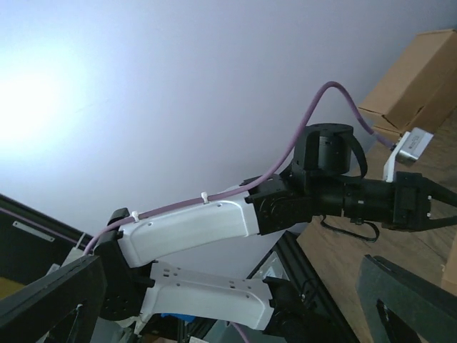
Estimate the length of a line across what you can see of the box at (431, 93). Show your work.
Physical size: about 13.9 cm
Edge pixels: (395, 63), (451, 110)
Size in the image = sqrt((451 - 395)^2 + (110 - 63)^2) = 73 px
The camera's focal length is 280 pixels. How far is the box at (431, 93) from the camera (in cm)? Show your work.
Depth = focal length * physical size / size in the image = 280 * 13.9 / 73 = 53.3 cm
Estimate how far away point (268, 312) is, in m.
0.42
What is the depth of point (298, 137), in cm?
38.0
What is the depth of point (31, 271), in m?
0.78
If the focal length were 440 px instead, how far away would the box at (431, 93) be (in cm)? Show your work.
Depth = focal length * physical size / size in the image = 440 * 13.9 / 73 = 83.8 cm
